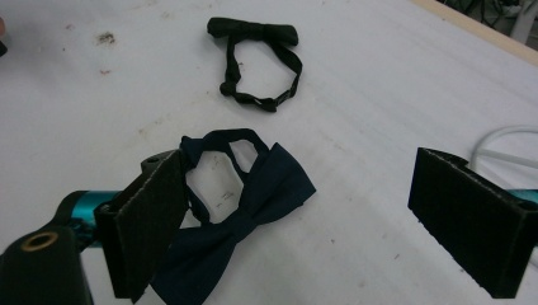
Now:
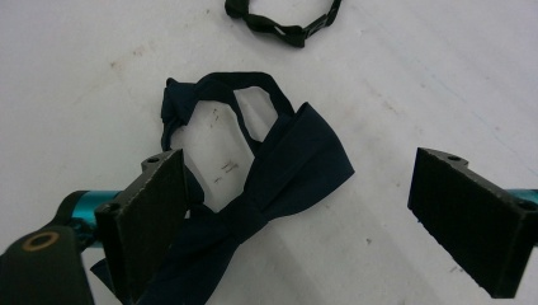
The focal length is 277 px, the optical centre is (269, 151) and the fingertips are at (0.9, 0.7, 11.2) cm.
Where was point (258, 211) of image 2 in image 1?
[248, 217]
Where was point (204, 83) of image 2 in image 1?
[208, 137]
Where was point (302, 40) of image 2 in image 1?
[274, 106]
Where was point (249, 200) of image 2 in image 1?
[242, 210]
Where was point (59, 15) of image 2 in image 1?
[102, 101]
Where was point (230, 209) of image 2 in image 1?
[229, 218]
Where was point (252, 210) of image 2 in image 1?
[244, 217]
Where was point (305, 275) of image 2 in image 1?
[287, 269]
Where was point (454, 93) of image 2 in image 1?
[384, 135]
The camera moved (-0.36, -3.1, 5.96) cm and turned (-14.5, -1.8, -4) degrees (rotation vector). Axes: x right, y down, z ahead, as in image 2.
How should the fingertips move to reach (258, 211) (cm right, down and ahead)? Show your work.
Same point in image 1: (248, 217)
Lens distortion: small
Without the rotation = (248, 217) rotated by (14.5, 1.8, 4) degrees = (255, 144)
Disparity in y = 144 - 211 = -67 px
Pixels from centre = 144 - 151 = -7 px
Depth = (focal length * move down - pixels from centre * move ahead) / disparity = (277 * (-3.1) - (-7) * 5.96) / (-67) = (-858.7 - (-41.72)) / (-67) = -816.98 / (-67) = 12.2 cm
Right of the camera = (x - centre x) * depth / focal length = (258 - 269) * 12.2 / 277 = -0.5 cm
Down from the camera = (y - centre y) * depth / focal length = (211 - 151) * 12.2 / 277 = 2.6 cm
Offset = (right, down, depth) - fingertips = (-0.5, 2.6, 12.2) - (0.9, 0.7, 11.2) = (-1.4, 1.9, 1.0) cm
Between the fingers? no
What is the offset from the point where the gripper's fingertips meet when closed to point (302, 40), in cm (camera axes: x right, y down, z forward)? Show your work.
Same point in image 1: (274, 106)
Lens distortion: small
Without the rotation = (274, 106) rotated by (14.5, 1.8, 4) degrees = (289, 30)
Disparity in x = 289 - 302 = -13 px
Pixels from centre = 289 - 269 = 20 px
Depth = (focal length * move right - pixels from centre * move ahead) / disparity = (277 * (-0.36) - 20 * 5.96) / (-13) = (-99.72 - 119.2) / (-13) = -218.92 / (-13) = 16.8 cm
Right of the camera = (x - centre x) * depth / focal length = (302 - 269) * 16.8 / 277 = 2.0 cm
Down from the camera = (y - centre y) * depth / focal length = (40 - 151) * 16.8 / 277 = -6.7 cm
Offset = (right, down, depth) - fingertips = (2.0, -6.7, 16.8) - (0.9, 0.7, 11.2) = (1.1, -7.4, 5.6) cm
Between the fingers? no
